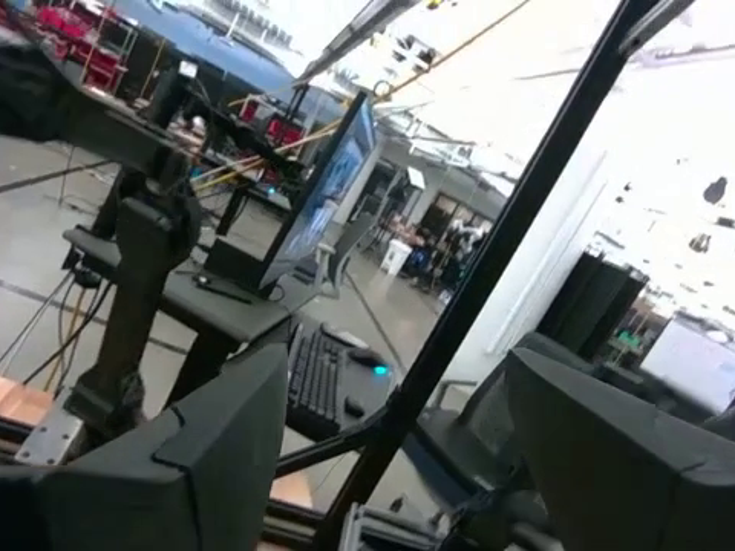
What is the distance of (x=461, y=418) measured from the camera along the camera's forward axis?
7.934 ft

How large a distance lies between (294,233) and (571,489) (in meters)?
1.069

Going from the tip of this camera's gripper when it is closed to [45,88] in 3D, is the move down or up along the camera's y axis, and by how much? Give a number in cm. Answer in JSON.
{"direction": "up", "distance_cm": 13.5}

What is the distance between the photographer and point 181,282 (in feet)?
3.606

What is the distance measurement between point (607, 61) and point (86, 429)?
2.699 feet

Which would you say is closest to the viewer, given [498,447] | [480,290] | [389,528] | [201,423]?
[201,423]

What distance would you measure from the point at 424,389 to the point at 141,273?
0.418 m

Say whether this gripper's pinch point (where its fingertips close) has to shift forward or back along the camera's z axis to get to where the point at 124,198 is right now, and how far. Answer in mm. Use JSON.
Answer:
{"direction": "forward", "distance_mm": 416}

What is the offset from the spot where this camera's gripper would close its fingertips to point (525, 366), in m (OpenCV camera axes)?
(0.024, -0.003, -0.013)

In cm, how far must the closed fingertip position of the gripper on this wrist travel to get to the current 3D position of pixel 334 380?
110.4

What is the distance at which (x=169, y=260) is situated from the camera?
537 millimetres

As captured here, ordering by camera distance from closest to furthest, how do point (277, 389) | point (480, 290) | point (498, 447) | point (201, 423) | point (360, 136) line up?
point (201, 423) < point (277, 389) < point (480, 290) < point (360, 136) < point (498, 447)

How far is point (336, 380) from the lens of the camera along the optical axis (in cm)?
119.1

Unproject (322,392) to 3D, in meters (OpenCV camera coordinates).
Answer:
(-0.101, 0.258, 1.087)

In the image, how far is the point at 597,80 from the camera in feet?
2.045

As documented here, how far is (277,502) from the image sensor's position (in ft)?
2.587

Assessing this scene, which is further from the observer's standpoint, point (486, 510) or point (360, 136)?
point (360, 136)

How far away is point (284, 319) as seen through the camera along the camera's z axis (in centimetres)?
127.6

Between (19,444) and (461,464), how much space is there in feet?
5.424

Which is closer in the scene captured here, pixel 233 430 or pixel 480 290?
pixel 233 430

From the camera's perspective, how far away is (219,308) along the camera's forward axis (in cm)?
106.8

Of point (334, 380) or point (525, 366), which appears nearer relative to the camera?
point (525, 366)

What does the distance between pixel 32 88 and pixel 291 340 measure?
1.024 meters

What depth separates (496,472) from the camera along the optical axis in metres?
2.044

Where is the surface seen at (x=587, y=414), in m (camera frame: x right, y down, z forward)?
(0.033, 0.021, 0.076)

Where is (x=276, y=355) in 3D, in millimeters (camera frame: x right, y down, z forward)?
(-18, 16, 97)
